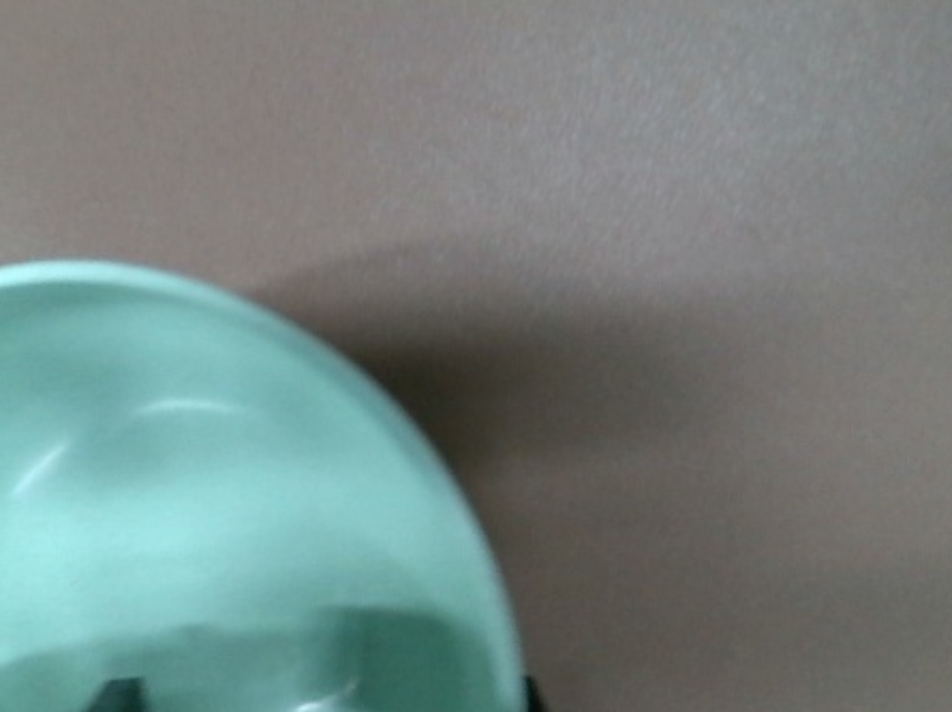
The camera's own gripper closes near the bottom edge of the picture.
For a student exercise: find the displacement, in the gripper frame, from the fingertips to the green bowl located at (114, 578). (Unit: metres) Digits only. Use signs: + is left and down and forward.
[0.046, -0.020, 0.021]
